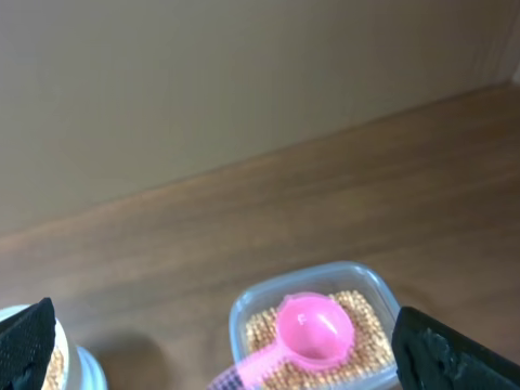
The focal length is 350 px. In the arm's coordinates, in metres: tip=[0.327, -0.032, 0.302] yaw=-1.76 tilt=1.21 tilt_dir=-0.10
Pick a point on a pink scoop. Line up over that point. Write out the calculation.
Pink scoop: pixel (313, 327)
Going straight down, the gripper lands: below the image
Offset right in the image ~ 0.028 m
Offset up in the image ~ 0.113 m
Image right, in the arm's axes = (cos(yaw), sin(yaw)) = (cos(-1.76), sin(-1.76)) = (-0.188, -0.982)
Image up, in the arm's axes = (-sin(yaw), cos(yaw)) = (0.982, -0.188)
Move = offset right * image right + offset up * image up = 0.028 * (-0.188, -0.982) + 0.113 * (0.982, -0.188) = (0.106, -0.049) m
Target = tip + move = (0.327, -0.032) + (0.106, -0.049) = (0.433, -0.081) m
Distance to move = sqrt(0.106**2 + (-0.049)**2) = 0.117 m
Already lined up (within 0.02 m)? 0.117 >= 0.02, so no
